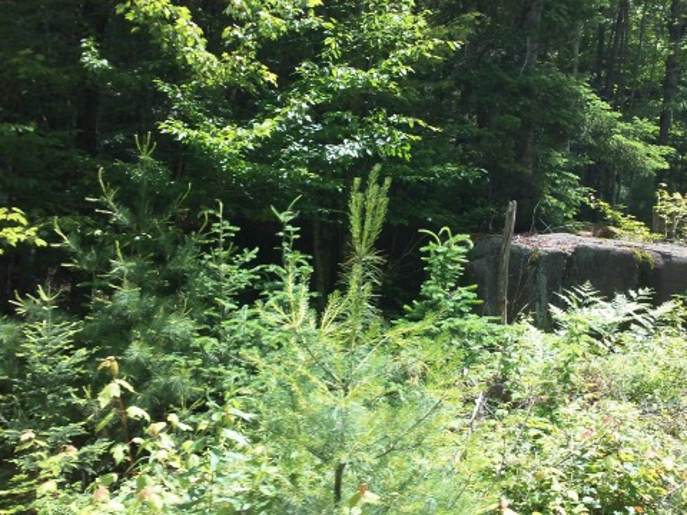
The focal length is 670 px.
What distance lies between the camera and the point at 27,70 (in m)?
6.97

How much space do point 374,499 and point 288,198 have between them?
5.74m

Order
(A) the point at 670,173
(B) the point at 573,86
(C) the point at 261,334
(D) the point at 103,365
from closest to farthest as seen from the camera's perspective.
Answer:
(D) the point at 103,365 < (C) the point at 261,334 < (B) the point at 573,86 < (A) the point at 670,173

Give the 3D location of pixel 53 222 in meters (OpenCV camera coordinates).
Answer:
(-2.64, -0.32, 6.30)

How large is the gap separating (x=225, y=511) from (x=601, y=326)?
4924 millimetres

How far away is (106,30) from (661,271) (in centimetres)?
828

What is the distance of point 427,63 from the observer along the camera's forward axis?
30.7 ft

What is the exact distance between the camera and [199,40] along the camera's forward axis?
252 inches

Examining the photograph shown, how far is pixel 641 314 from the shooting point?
8.05 metres

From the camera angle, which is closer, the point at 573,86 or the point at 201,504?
the point at 201,504

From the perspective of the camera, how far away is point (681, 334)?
25.4 feet

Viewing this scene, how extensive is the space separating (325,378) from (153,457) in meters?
1.03

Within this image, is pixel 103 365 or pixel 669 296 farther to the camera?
pixel 669 296

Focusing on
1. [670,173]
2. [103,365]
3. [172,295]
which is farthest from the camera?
[670,173]

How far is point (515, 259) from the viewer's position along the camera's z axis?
9088 mm

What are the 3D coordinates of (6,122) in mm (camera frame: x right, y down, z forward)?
(-3614, -1455, 7438)

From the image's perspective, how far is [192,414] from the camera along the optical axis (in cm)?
507

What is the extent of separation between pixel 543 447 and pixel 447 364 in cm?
180

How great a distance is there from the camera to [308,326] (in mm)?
2609

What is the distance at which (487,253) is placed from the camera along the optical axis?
9.26 meters

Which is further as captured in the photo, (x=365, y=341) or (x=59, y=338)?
(x=59, y=338)

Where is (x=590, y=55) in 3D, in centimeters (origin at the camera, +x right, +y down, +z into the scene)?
(919, -754, 2430)

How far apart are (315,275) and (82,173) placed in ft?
11.2
